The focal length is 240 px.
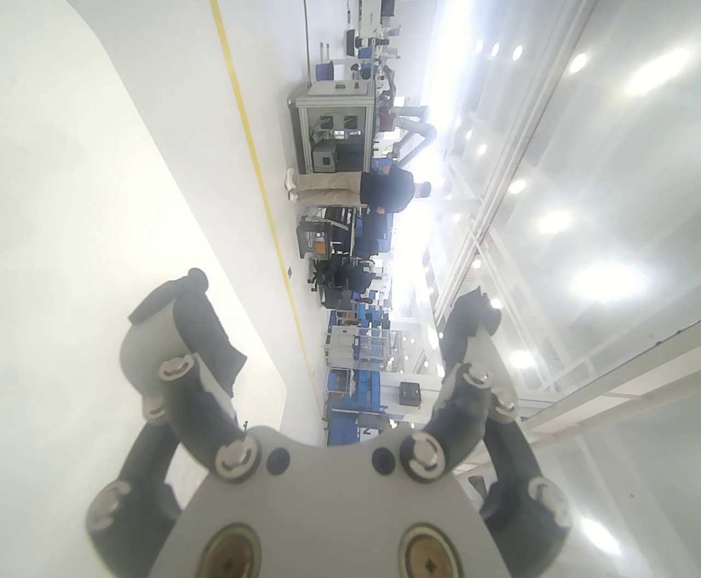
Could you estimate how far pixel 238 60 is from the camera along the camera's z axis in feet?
5.56

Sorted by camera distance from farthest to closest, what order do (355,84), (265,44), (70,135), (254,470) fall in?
(355,84)
(265,44)
(70,135)
(254,470)

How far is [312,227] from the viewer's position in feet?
10.44

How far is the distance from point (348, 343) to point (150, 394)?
20.170ft

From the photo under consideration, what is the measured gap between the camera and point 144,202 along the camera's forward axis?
0.30 meters

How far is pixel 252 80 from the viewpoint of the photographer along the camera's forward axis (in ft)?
6.21

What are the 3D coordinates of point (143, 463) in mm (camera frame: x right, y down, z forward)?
(-56, 51, 71)

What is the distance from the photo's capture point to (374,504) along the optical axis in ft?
0.17

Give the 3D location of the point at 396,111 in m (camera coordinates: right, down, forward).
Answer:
(0.822, -2.418, 3.363)

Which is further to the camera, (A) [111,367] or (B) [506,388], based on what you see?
(A) [111,367]

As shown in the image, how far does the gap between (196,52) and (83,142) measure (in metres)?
1.64

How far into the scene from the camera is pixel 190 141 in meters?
1.31

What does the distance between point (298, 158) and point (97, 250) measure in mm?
3388

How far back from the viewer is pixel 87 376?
0.24 meters

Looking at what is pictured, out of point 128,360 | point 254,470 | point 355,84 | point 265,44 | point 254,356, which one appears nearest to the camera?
point 254,470

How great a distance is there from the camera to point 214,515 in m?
0.05

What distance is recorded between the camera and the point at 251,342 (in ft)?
1.99

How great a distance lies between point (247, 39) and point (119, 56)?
1294 mm

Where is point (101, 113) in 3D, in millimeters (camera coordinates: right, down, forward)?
(-236, -174, 245)

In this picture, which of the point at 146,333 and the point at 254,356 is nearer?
the point at 146,333

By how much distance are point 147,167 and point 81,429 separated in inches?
11.52

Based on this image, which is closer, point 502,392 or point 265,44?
point 502,392

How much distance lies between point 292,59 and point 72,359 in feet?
11.99
